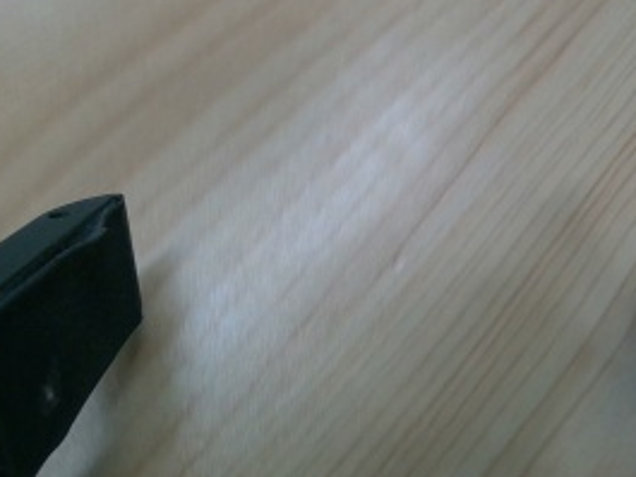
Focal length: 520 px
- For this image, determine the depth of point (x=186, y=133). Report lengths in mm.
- about 118 millimetres
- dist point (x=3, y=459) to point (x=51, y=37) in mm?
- about 100 millimetres
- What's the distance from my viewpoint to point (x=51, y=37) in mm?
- about 126 millimetres
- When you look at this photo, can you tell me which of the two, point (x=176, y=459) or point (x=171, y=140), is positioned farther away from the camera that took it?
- point (x=171, y=140)
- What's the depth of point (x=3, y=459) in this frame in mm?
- about 64 millimetres
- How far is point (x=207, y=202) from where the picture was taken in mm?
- about 112 millimetres
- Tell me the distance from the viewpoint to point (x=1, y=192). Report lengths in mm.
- about 112 millimetres
